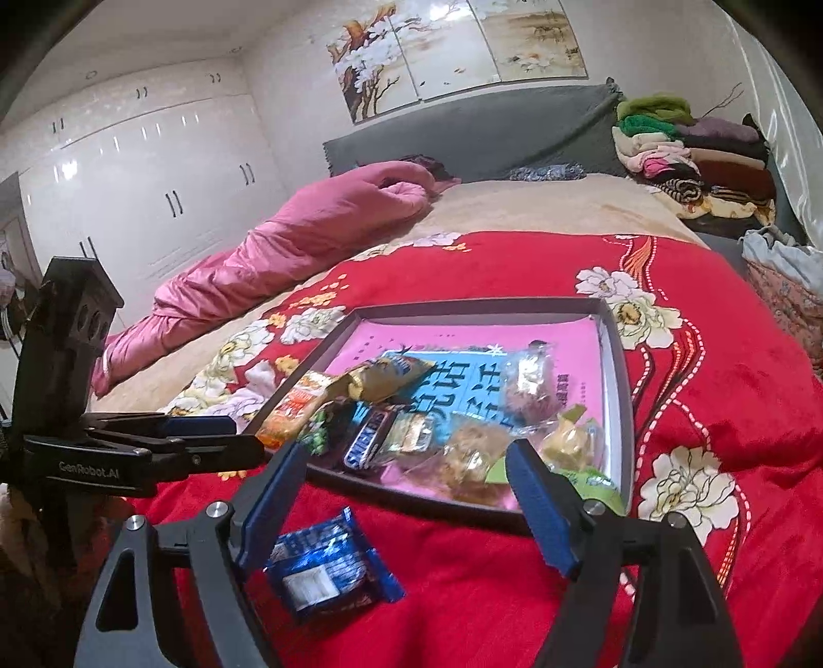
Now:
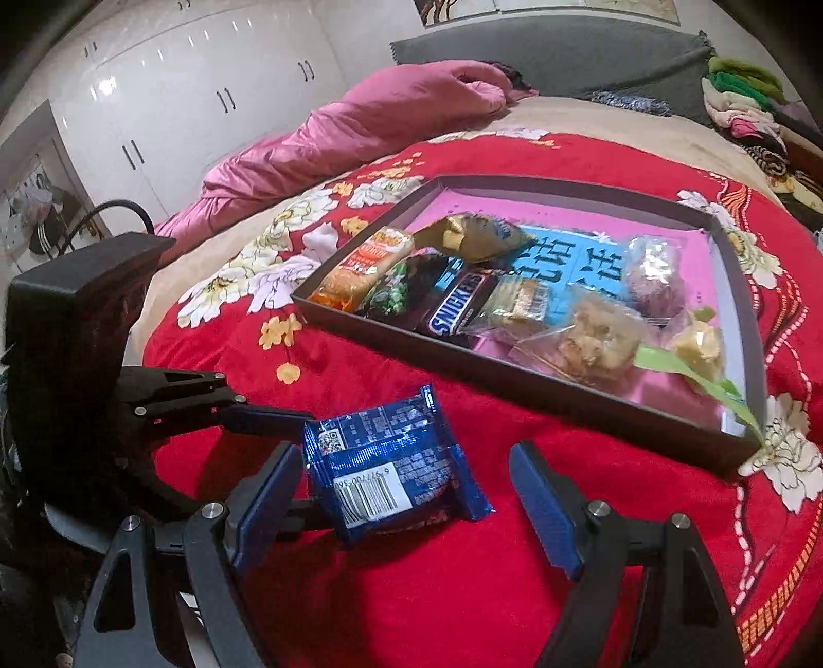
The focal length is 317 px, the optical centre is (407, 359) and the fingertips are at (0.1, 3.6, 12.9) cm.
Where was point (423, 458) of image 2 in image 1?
[344, 561]
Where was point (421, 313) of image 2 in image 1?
[339, 449]
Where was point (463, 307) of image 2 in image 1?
[370, 443]
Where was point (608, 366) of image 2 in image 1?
[477, 480]
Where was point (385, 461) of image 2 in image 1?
[317, 564]
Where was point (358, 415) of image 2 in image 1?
[296, 533]
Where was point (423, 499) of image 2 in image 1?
[347, 589]
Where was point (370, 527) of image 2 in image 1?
[312, 609]
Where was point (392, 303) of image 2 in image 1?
[315, 445]
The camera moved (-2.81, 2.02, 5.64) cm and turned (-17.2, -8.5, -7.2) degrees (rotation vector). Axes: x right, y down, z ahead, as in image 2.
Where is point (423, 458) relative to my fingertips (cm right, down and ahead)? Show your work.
In image 1: (344, 561)
Lens distortion: too large to triangulate
Estimated depth: about 13.0 cm
Right of the camera = (x - centre x) * depth / focal length = (423 - 407) * 13.0 / 317 = 0.7 cm
Down from the camera = (y - centre y) * depth / focal length = (458 - 359) * 13.0 / 317 = 4.1 cm
From the fingertips = (right, down, depth) - fingertips = (0.7, 4.1, 13.0) - (0.1, 3.6, 12.9) = (0.6, 0.5, 0.1) cm
Would the fingertips close on that exact spot? yes
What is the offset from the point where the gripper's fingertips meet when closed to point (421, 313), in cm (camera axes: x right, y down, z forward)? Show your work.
In image 1: (339, 449)
Lens distortion: too large to triangulate
Estimated depth: about 18.2 cm
Right of the camera = (x - centre x) * depth / focal length = (421 - 407) * 18.2 / 317 = 0.8 cm
Down from the camera = (y - centre y) * depth / focal length = (313 - 359) * 18.2 / 317 = -2.6 cm
From the fingertips = (right, down, depth) - fingertips = (0.8, -2.6, 18.2) - (0.1, 3.6, 12.9) = (0.7, -6.2, 5.3) cm
Would the fingertips close on that exact spot? no
